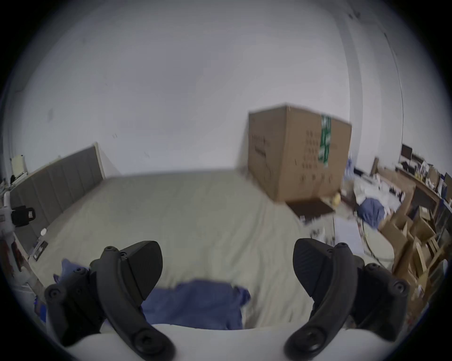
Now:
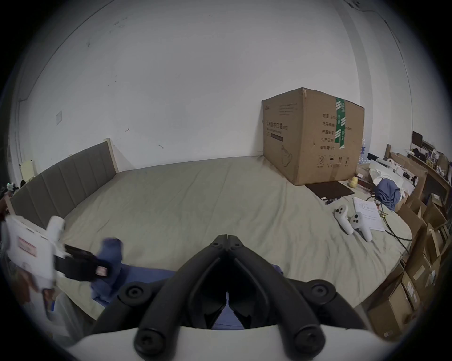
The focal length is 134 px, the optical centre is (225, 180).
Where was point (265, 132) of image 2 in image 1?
[250, 144]
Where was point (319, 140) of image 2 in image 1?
[301, 159]
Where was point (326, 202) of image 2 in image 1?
[304, 222]
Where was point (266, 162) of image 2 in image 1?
[249, 176]
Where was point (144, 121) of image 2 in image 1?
[131, 128]
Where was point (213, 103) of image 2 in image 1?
[200, 114]
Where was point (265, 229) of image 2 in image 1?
[238, 250]
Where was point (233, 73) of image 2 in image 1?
[222, 84]
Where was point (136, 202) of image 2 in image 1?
[119, 213]
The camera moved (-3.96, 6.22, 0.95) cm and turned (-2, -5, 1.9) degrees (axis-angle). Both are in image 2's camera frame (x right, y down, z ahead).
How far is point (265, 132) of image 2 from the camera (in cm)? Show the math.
Match in image 1: (250, 144)
Lens distortion: small
Corrected for the turn = (250, 144) rotated by (2, 5, -1.9) degrees = (261, 137)
Disparity in y = 137 - 132 = 5 px, too small to triangulate
Estimated depth ≈ 104.8 cm
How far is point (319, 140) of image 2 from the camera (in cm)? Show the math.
Match in image 1: (301, 159)
Lens distortion: too large to triangulate
Estimated depth ≈ 54.6 cm
